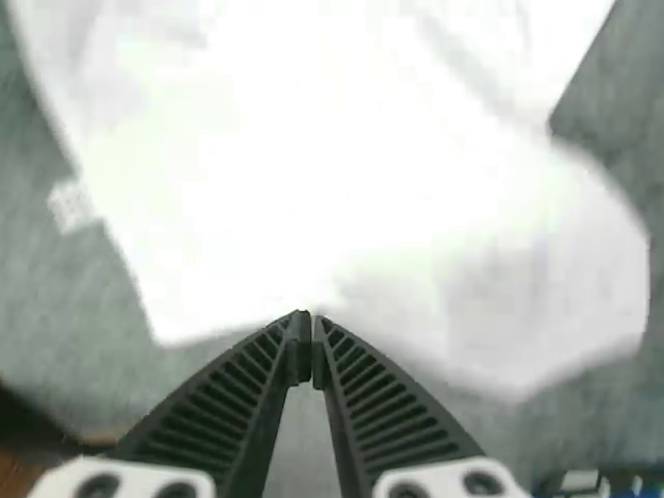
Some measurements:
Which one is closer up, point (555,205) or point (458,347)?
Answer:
point (555,205)
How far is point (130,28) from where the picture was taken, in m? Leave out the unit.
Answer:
0.142
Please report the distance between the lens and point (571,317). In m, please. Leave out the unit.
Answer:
0.186
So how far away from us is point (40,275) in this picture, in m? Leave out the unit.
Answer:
0.192
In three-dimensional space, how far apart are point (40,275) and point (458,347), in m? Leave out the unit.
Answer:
0.175
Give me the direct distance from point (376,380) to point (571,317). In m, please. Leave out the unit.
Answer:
0.117
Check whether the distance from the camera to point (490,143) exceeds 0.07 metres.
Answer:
Yep
